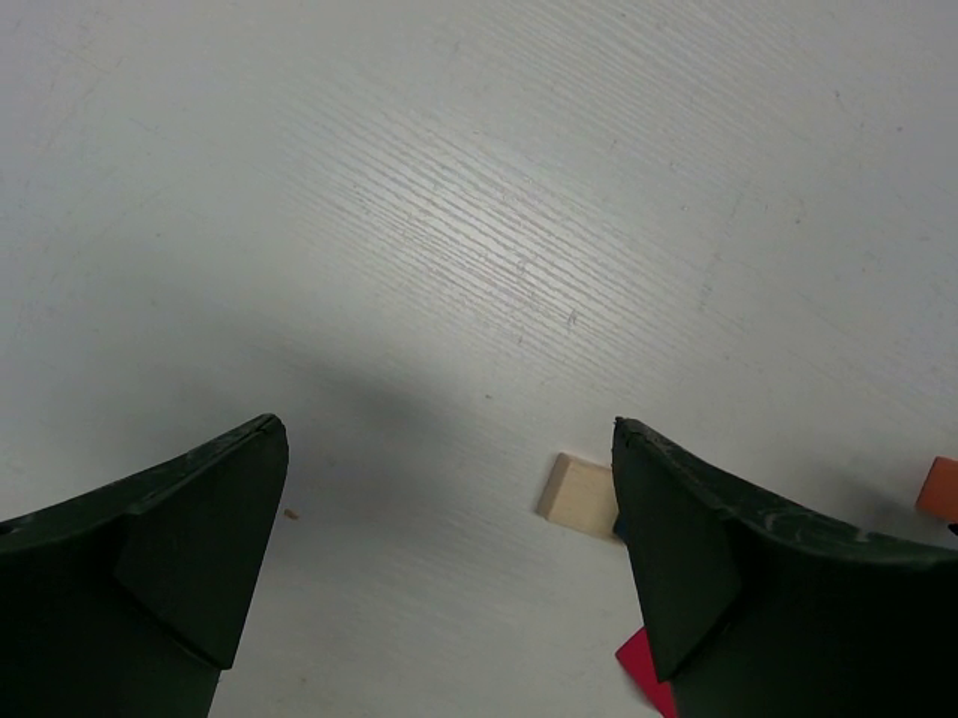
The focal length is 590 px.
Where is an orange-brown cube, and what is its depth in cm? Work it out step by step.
Location: (939, 492)
Edge pixels: (937, 458), (937, 516)
Apparent span = 516 - 458 = 58 px
Physical span ≈ 3.0 cm
Depth = focal length × physical span / apparent span = 590 × 3.0 / 58 = 30.5 cm
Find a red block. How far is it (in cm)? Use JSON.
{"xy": [633, 654], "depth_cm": 28.7}
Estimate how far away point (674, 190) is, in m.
0.27
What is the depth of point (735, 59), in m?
0.27
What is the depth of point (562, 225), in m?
0.26
